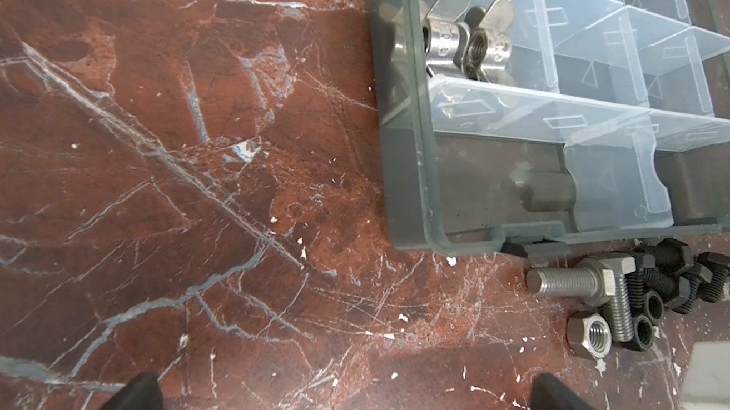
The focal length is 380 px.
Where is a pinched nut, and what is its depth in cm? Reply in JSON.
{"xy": [587, 328], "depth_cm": 22.3}
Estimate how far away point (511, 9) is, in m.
0.203
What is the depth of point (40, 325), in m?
0.134
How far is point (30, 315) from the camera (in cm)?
13.3
